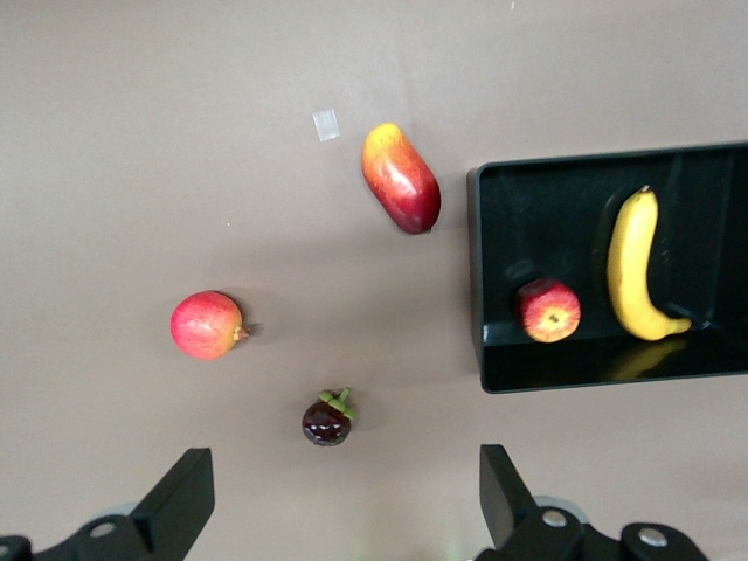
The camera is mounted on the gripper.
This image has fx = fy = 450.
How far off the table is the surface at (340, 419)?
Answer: about 1.8 inches
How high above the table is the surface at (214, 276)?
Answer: about 0.0 inches
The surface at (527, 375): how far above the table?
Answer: about 2.8 inches
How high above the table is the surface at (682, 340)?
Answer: about 0.9 inches
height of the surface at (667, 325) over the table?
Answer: about 0.8 inches
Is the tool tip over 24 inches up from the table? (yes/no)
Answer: no
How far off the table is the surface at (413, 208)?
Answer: about 2.1 inches
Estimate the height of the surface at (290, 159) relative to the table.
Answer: about 0.0 inches
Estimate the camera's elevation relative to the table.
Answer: about 20.9 inches
